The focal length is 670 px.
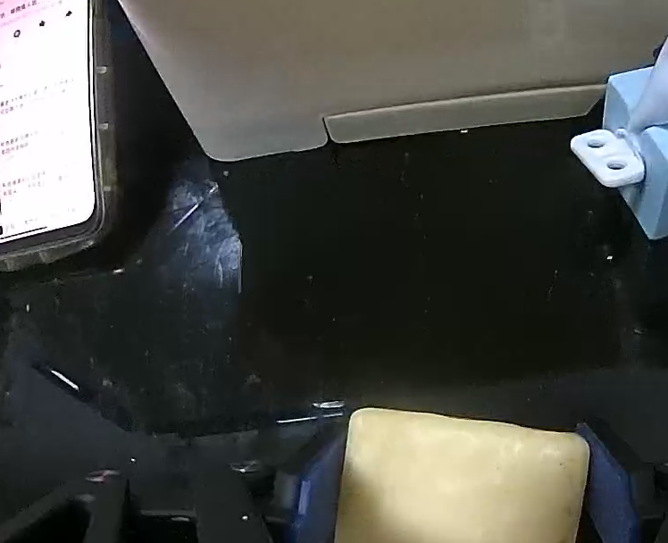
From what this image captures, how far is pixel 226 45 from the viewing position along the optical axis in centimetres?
20.1

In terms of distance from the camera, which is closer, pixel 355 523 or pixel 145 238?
pixel 355 523

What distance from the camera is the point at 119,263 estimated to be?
0.233 meters

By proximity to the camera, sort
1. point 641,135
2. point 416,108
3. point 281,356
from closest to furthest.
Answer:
point 641,135 → point 281,356 → point 416,108

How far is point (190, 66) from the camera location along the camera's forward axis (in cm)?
20.8

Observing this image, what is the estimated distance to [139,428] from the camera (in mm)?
195

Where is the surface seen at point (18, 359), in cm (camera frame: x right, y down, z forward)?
(-11.6, 3.1, 22.1)

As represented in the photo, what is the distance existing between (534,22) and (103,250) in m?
0.169

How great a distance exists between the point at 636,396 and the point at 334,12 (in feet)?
0.462

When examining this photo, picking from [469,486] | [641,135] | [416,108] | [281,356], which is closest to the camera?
[469,486]

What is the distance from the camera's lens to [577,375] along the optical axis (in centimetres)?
17.1

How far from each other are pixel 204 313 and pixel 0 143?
11.5 centimetres

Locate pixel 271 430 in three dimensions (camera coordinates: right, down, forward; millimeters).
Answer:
(-19, 44, 184)

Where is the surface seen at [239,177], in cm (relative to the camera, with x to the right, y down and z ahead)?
(-3.5, -3.4, 24.2)

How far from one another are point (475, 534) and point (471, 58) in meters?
0.148

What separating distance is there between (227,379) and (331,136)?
94 millimetres

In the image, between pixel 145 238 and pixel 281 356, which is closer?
pixel 281 356

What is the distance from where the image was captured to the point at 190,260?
226 mm

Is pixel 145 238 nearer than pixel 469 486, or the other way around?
pixel 469 486

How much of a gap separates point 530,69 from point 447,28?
0.034m

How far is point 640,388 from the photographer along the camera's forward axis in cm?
16.4

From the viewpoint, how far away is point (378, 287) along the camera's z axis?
0.202 metres

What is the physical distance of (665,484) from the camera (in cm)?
9.1
